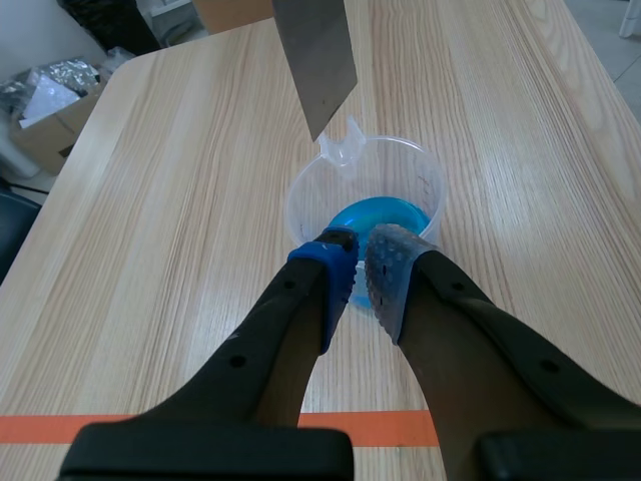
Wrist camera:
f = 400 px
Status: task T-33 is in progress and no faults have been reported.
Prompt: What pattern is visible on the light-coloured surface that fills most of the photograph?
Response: The surface shows a streaked wood-grain pattern.

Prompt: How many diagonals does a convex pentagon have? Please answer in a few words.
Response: Five diagonals

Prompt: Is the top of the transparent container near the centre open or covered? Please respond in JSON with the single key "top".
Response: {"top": "open"}

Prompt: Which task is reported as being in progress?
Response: Task T-33

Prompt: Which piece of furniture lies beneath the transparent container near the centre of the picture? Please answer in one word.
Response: Table

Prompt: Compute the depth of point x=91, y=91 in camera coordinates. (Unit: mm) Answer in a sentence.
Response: I'd estimate 1881 millimeters.

